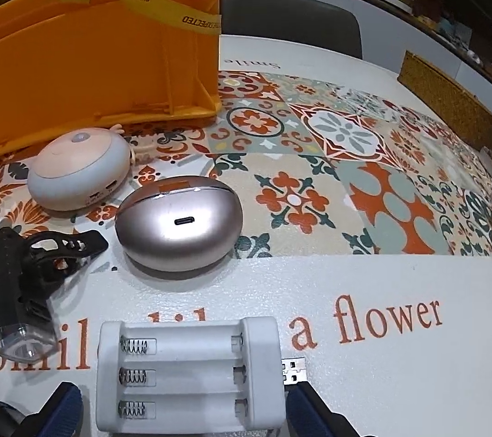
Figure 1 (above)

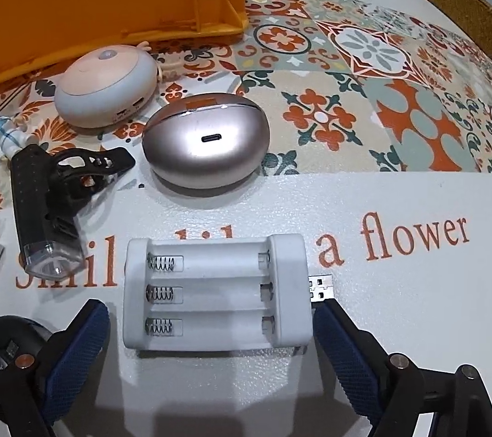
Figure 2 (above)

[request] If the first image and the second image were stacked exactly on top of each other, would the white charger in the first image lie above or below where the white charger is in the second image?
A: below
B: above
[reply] A
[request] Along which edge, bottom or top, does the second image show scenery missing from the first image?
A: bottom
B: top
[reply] A
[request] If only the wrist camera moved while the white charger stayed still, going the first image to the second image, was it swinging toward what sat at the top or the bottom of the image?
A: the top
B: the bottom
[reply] B
